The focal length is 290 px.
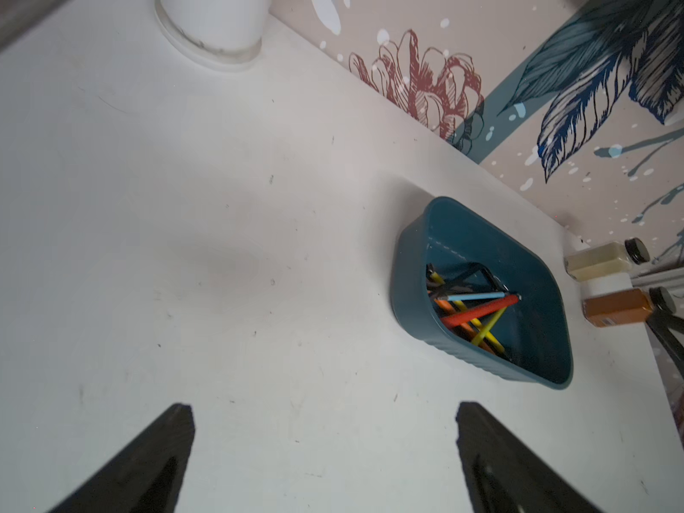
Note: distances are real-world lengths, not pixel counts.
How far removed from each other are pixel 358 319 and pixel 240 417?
0.466ft

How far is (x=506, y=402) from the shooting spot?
15.23 inches

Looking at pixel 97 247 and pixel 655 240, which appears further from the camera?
pixel 655 240

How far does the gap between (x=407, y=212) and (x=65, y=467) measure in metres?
0.40

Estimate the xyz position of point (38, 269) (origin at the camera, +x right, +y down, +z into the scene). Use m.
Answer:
(-0.215, 0.009, 0.191)

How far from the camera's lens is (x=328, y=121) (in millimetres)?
389

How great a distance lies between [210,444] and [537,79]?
1.925ft

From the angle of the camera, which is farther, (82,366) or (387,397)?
(387,397)

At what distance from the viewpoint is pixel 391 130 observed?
0.45 meters

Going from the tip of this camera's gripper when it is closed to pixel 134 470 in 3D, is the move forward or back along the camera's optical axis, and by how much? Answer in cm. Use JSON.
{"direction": "back", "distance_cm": 3.1}

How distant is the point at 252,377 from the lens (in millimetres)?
241

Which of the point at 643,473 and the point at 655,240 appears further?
the point at 655,240

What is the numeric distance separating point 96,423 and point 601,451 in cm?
63.2

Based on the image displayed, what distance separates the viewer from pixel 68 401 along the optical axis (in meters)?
0.18

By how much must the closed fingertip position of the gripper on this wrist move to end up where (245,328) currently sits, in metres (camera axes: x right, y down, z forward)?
(-0.080, 0.011, 0.154)

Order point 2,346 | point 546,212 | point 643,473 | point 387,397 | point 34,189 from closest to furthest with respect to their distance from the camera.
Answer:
point 2,346 → point 34,189 → point 387,397 → point 643,473 → point 546,212

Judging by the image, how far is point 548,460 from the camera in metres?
0.39

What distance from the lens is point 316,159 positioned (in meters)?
0.36

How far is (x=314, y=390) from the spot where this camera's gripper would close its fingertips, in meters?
0.18

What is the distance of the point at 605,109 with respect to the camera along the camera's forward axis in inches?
18.75

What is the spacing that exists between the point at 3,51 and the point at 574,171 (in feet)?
2.63

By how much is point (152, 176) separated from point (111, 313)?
117mm

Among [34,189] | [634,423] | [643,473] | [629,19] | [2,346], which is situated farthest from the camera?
[634,423]

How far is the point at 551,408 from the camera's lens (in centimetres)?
43.0

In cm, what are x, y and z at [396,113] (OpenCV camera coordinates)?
(8.9, -22.1, 47.5)

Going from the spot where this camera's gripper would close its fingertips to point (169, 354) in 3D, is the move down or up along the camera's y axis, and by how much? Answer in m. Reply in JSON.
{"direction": "down", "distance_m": 0.022}

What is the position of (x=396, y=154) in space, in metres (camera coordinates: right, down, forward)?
(0.082, -0.145, 0.439)
